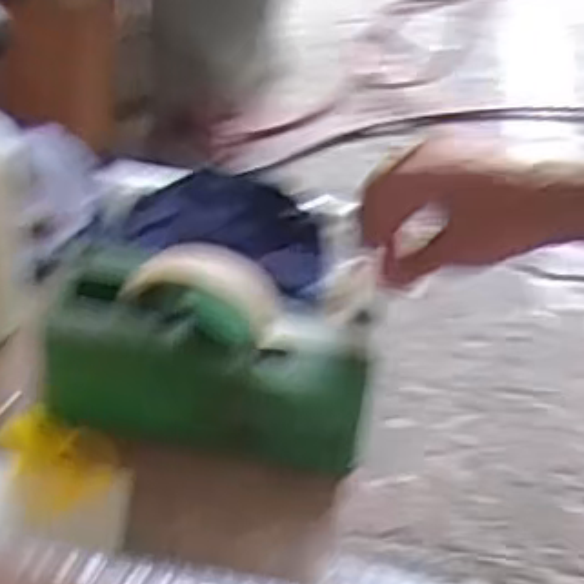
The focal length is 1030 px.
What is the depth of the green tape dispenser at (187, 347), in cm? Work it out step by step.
Edge pixels: (45, 327), (369, 386)
True span ≈ 19.9 cm
Span in pixels = sqrt((369 - 45)^2 + (386 - 327)^2) = 329 px
Distance from the camera = focal length * true span / span in pixels = 1030 * 19.9 / 329 = 62.3 cm
